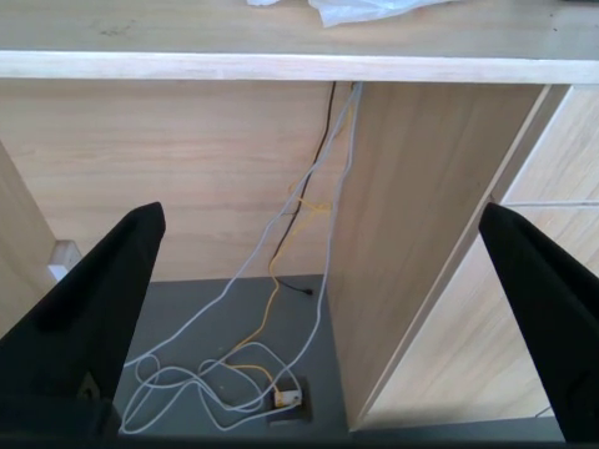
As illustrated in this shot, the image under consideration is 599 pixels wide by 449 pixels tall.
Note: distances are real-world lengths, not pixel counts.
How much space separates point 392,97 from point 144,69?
1.571ft

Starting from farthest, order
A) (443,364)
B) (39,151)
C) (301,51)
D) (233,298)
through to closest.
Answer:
(233,298) > (39,151) > (443,364) > (301,51)

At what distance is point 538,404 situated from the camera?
854 mm

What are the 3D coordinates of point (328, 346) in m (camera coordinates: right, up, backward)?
(0.080, -0.330, -1.124)

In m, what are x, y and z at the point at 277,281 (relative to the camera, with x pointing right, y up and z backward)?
(-0.064, -0.169, -1.232)

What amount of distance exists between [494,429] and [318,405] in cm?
39.5

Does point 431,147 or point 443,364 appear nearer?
point 431,147

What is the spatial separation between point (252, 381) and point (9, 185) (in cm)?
70.8

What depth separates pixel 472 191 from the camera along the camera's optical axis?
43.8 cm

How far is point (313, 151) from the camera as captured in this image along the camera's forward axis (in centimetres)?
91.9

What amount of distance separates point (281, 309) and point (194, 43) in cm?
98.2

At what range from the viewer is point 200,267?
46.77 inches

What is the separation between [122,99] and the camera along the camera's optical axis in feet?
2.625

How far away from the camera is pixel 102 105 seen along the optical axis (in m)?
0.806

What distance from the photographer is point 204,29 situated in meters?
0.276

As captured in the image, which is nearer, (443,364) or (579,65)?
(579,65)

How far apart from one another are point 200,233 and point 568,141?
0.893 meters

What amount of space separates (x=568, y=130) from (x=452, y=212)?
0.566 ft

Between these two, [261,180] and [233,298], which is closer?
[261,180]

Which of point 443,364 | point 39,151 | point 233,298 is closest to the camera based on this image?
point 443,364

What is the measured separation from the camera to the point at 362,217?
837 millimetres

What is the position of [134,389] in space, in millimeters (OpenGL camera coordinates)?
(-411, -412, -1028)

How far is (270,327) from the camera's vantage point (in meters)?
1.142
